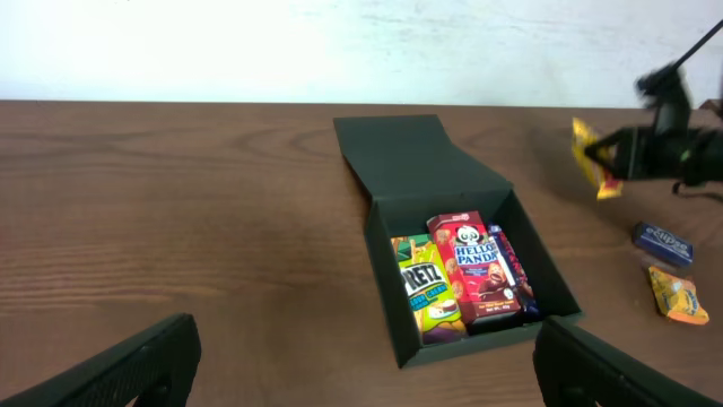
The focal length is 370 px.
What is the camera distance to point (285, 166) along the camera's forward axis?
1.842 feet

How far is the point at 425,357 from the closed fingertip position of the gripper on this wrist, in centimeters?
32.4

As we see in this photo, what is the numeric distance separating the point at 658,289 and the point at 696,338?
0.07 m

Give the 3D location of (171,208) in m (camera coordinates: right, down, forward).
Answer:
(-0.258, 0.005, 0.489)

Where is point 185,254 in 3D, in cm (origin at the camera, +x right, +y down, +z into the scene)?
(-22.1, 6.2, 45.2)

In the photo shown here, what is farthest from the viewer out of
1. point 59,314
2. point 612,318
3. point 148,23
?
point 148,23

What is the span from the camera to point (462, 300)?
0.43m

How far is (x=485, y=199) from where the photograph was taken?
49.7 centimetres

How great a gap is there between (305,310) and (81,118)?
464 mm

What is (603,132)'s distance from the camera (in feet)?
2.47

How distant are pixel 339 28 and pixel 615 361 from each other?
622mm

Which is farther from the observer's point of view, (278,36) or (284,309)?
(278,36)

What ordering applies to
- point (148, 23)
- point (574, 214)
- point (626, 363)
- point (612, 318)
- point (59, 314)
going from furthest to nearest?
point (574, 214)
point (148, 23)
point (612, 318)
point (59, 314)
point (626, 363)

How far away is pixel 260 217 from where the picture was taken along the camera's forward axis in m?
0.50

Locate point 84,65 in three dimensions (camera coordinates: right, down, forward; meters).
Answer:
(-0.437, -0.218, 0.566)

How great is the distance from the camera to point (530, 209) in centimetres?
58.8

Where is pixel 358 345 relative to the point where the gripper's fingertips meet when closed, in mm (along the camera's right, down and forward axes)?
(-5, 127, 324)

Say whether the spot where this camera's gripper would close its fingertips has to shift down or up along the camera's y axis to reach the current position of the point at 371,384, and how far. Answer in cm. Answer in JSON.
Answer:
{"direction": "down", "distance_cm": 16.1}

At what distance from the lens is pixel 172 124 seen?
22.80 inches

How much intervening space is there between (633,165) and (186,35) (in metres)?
0.64

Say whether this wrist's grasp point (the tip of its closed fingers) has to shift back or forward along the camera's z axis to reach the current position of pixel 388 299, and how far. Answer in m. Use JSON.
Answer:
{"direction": "forward", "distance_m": 0.340}

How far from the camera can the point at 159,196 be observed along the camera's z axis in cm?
49.7

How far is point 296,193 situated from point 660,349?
0.53 m

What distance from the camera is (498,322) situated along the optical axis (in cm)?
43.3

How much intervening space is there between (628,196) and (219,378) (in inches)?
27.62

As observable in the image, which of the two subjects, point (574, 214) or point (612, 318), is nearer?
point (612, 318)

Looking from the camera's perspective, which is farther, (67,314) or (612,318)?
(612,318)
